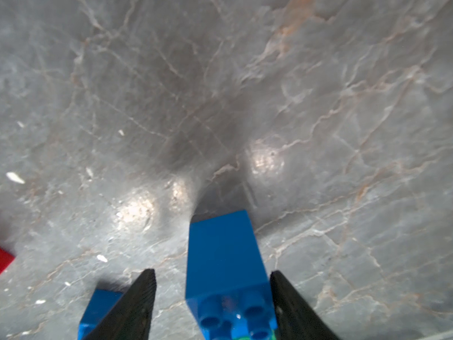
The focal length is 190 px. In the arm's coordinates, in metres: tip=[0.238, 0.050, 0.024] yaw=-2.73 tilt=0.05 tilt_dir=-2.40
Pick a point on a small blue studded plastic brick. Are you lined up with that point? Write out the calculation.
Small blue studded plastic brick: pixel (228, 286)
Where the gripper would land: (214, 247)
Gap right in the picture ≈ 0.003 m
Gap up in the picture ≈ 0.020 m (as if seen from straight overhead; perspective puts the point's pixel below the landing spot)
Picture right, in the arm's axes = (cos(yaw), sin(yaw)) = (cos(-2.73), sin(-2.73)) = (-0.916, -0.400)
Picture up, in the arm's axes = (-sin(yaw), cos(yaw)) = (0.400, -0.916)
Move = gap right * picture right + gap up * picture up = 0.003 * (-0.916, -0.400) + 0.020 * (0.400, -0.916) = (0.005, -0.020) m
New position = tip + move = (0.238, 0.050) + (0.005, -0.020) = (0.243, 0.030) m
Length of the move = sqrt(0.005^2 + (-0.020)^2) = 0.021 m
Lined up (within 0.02 m)? 0.021 >= 0.02, so no
